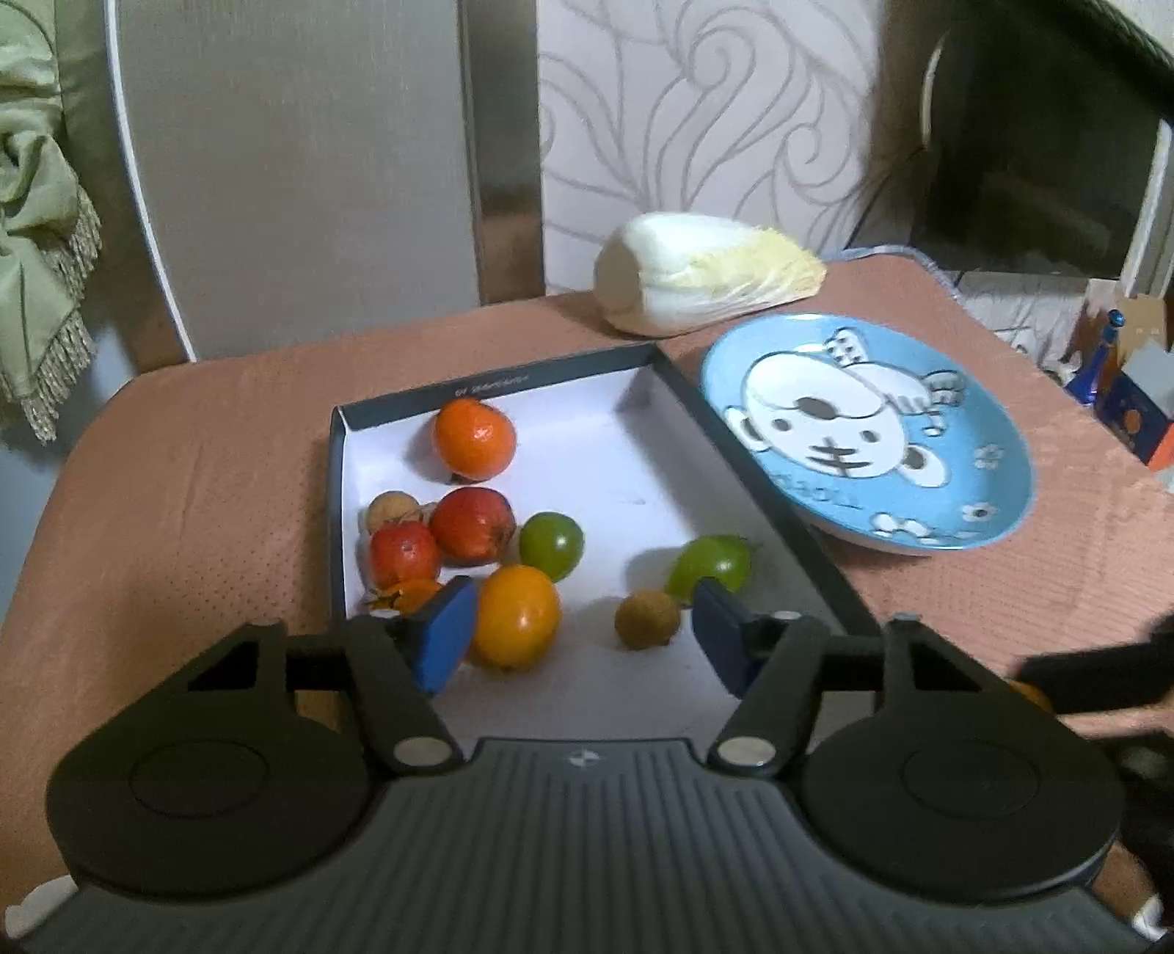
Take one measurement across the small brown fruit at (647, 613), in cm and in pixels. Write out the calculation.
Actual size ≈ 2.2 cm
Opposite edges: (647, 589), (647, 649)
Size in pixels = 649 − 589 = 60 px
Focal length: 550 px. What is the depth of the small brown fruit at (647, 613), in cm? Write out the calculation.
Depth = focal length × actual size / size in pixels = 550 × 2.2 / 60 = 20.2 cm
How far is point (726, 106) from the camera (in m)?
0.462
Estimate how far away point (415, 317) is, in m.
0.461
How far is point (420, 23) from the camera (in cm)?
29.5
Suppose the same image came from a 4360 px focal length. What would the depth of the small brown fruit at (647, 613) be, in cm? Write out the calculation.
Depth = focal length × actual size / size in pixels = 4360 × 2.2 / 60 = 159.9 cm
